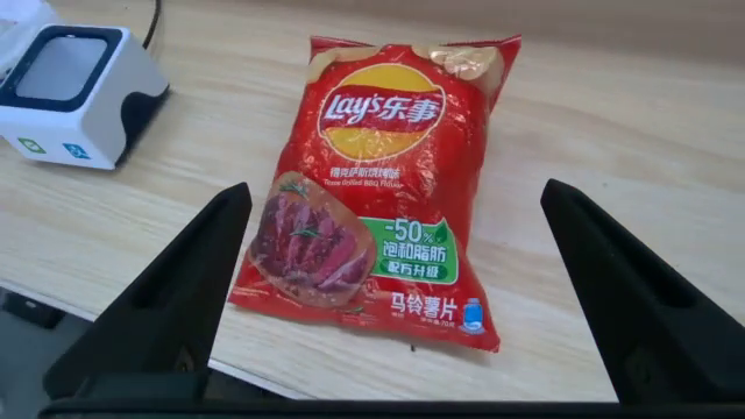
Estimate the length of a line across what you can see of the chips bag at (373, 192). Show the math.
Real span ≈ 20.5 cm
Opposite edges: (364, 329), (383, 46)
Span in the image = sqrt((383 - 364)^2 + (329 - 46)^2) = 284 px
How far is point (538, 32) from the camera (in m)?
0.396
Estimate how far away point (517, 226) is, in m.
0.295
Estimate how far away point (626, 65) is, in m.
0.367
